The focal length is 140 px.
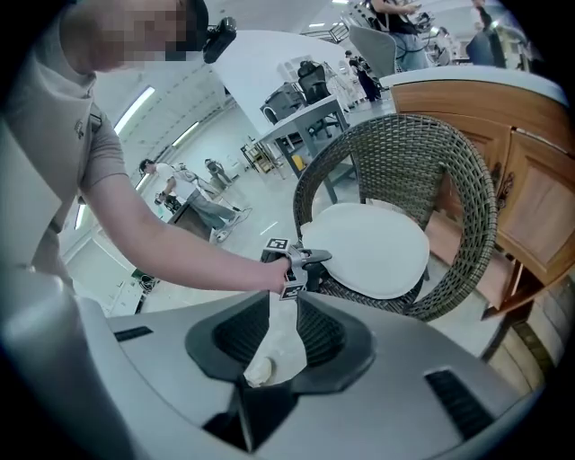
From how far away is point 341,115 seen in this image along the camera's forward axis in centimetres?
78.9

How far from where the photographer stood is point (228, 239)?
1881 millimetres

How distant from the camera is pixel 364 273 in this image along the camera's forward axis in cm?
32.2

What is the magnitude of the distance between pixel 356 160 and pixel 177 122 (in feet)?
17.652

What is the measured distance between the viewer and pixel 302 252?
369 millimetres

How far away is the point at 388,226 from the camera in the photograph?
0.363 meters

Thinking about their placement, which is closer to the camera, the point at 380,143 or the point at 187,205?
the point at 380,143

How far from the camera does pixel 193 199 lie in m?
1.749

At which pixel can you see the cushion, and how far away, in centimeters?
[367, 248], 35.9 centimeters

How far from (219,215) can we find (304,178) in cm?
197.4

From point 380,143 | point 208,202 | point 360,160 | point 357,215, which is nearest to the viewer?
point 380,143

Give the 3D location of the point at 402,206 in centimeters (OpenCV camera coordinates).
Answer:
(34.7, -6.2, 33.4)

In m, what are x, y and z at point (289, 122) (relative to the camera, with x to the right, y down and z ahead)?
(0.023, -0.708, 0.792)

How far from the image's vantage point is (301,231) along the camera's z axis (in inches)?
21.09

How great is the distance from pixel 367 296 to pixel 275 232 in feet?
3.776

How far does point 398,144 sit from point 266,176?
9.859ft

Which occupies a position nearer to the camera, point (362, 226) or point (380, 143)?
point (380, 143)

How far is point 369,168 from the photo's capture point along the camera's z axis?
1.228ft
